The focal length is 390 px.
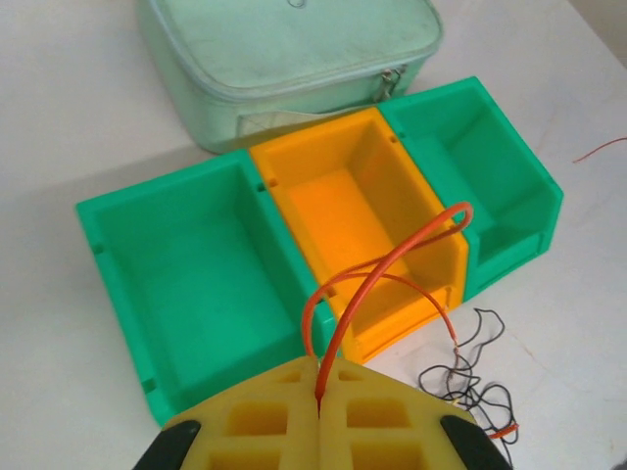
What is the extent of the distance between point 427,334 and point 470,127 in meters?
0.21

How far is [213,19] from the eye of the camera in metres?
0.31

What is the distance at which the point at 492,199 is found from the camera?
1.293ft

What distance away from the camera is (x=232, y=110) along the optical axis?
305 millimetres

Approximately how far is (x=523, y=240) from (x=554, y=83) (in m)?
0.30

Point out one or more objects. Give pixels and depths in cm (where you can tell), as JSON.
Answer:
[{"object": "bins", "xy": [195, 283], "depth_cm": 31.4}, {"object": "orange-red cable", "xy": [392, 257]}]

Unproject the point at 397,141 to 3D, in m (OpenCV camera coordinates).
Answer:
(0.069, -0.077, 0.319)

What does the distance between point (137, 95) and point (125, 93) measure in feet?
0.04

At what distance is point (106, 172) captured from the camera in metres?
0.33

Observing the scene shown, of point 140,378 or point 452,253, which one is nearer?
point 140,378

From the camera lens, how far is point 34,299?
0.940ft

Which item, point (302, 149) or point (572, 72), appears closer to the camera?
point (302, 149)

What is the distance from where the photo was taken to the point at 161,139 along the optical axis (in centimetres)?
35.7

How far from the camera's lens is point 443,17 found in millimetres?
516

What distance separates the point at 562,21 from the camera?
577 millimetres

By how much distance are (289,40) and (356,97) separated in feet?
0.25

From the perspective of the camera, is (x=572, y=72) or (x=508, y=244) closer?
(x=508, y=244)

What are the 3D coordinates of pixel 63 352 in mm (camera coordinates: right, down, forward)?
(-183, 86, 278)
